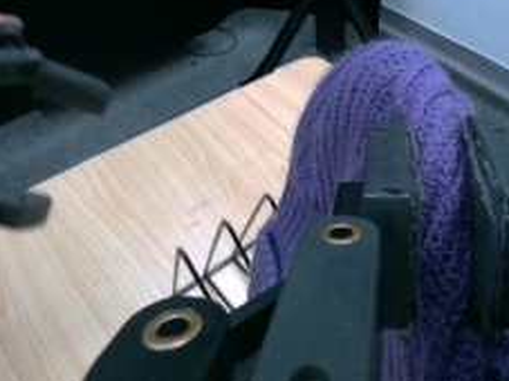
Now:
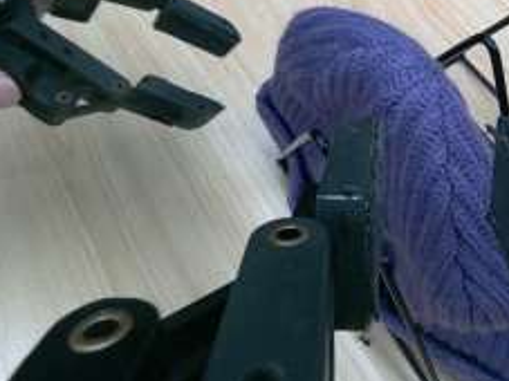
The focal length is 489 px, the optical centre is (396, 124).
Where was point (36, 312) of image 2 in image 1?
out of view
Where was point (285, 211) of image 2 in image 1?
hidden
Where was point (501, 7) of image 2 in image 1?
hidden
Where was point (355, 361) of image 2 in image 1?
out of view
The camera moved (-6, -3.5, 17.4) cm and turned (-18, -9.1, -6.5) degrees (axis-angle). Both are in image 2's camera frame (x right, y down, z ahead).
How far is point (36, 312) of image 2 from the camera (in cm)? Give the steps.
In image 1: out of view, so can't triangulate
Depth by eye ≈ 28.3 cm
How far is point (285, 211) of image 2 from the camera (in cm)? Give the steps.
In image 1: hidden, so can't triangulate
Depth by eye ≈ 31.4 cm
